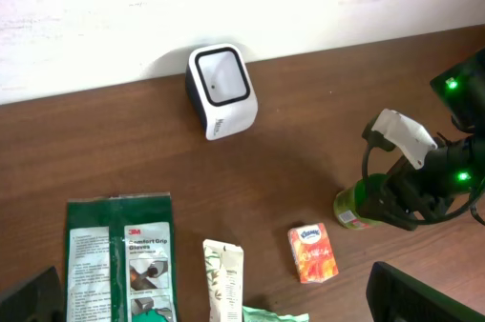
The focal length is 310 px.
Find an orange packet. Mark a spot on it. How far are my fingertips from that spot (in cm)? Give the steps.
Where the fingertips would meet: pixel (213, 281), depth ≈ 9.5 cm
Orange packet: pixel (307, 237), depth ≈ 44.9 cm
Ahead = object depth - fingertip depth = 44.9 - 9.5 = 35.4 cm
Right of the fingertips ≈ 13.3 cm
Down from the fingertips ≈ 6.1 cm
Total distance = √(ahead² + right² + down²) = √(35.4² + 13.3² + 6.1²) = 38.3 cm
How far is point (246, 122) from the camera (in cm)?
50.6
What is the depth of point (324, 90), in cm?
60.9
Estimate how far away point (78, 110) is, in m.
0.484
